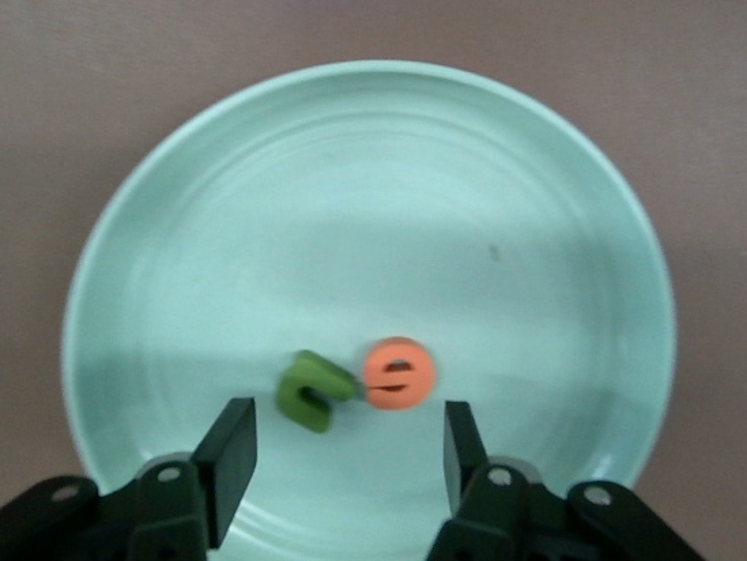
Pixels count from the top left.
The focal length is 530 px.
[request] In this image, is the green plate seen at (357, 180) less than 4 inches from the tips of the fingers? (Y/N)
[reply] Y
